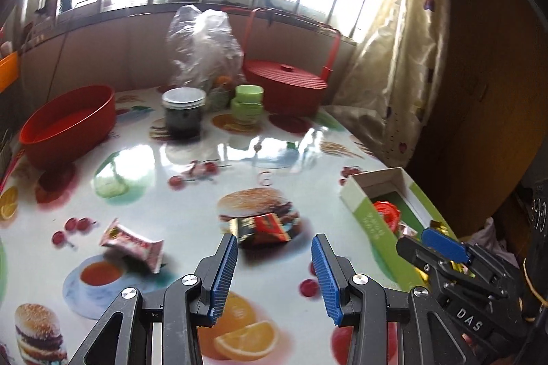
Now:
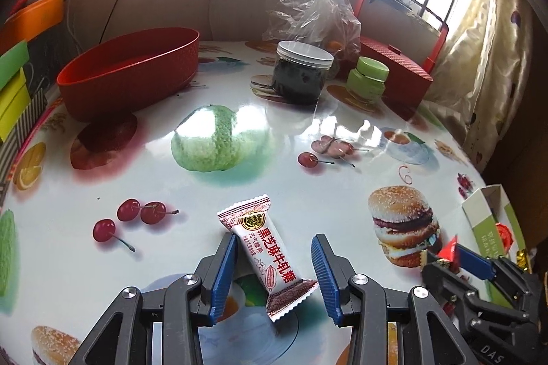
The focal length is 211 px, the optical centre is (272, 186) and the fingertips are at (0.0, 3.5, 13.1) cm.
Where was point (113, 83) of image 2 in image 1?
[56, 142]
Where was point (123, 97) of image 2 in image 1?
[64, 152]
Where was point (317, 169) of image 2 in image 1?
[181, 186]
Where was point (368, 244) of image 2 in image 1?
[212, 234]
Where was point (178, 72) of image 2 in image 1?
[99, 128]
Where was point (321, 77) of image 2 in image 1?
[198, 114]
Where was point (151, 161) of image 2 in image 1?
[83, 193]
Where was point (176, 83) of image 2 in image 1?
[98, 137]
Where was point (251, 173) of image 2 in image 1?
[135, 195]
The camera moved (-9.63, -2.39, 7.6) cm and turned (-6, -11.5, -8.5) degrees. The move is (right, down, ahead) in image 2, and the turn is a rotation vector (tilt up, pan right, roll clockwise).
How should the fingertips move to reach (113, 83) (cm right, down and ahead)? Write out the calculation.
Match in image 1: (56, 142)
Lens distortion: too large to triangulate
Depth ≈ 14.3 cm
Right of the camera ≈ -15.4 cm
Down from the camera ≈ -10.0 cm
From the fingertips = (right, down, depth) - fingertips = (-15.4, -10.0, 14.3) - (0.0, 3.5, 13.1) = (-15.4, -13.5, 1.2) cm
Between the fingers? no
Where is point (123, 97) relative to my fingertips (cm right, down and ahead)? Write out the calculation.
Match in image 1: (64, 152)
Lens distortion: too large to triangulate
Depth ≈ 16.2 cm
Right of the camera ≈ -15.2 cm
Down from the camera ≈ -9.1 cm
From the fingertips = (right, down, depth) - fingertips = (-15.2, -9.1, 16.2) - (0.0, 3.5, 13.1) = (-15.2, -12.6, 3.1) cm
Between the fingers? no
